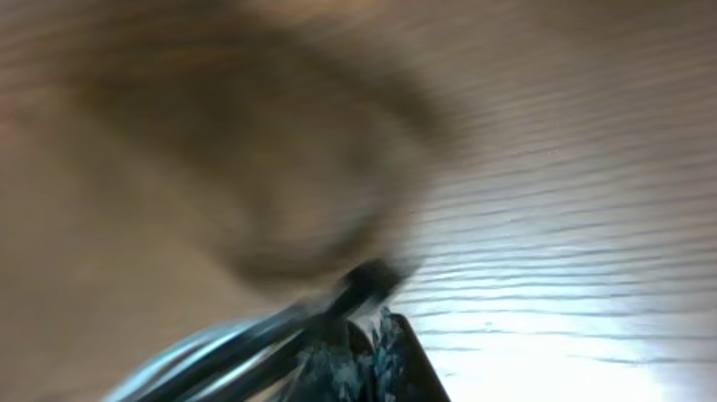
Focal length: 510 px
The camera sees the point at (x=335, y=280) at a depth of 25.0cm.
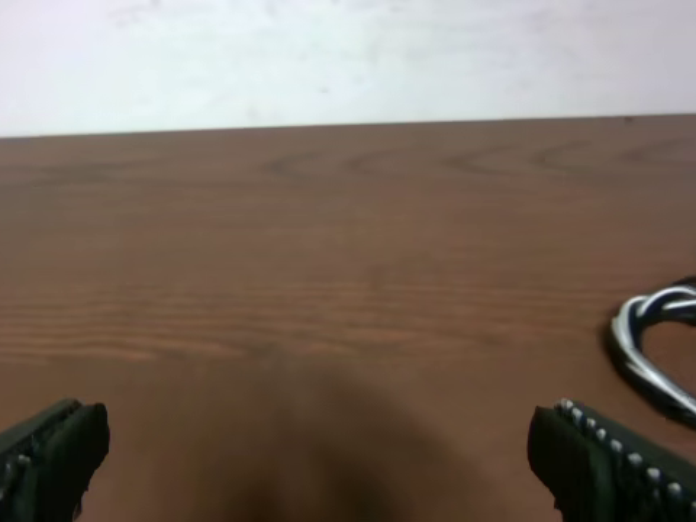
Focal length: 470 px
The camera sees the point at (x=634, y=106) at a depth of 59.9cm.
